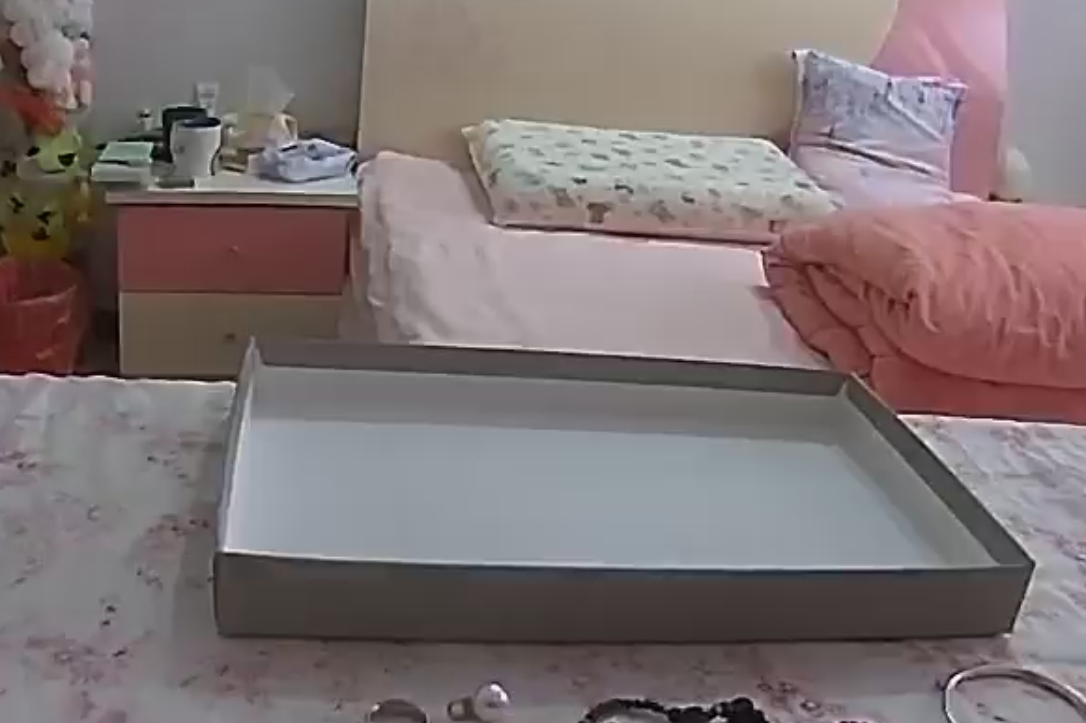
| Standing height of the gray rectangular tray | 3.5 cm. |
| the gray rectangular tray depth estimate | 51.0 cm. |
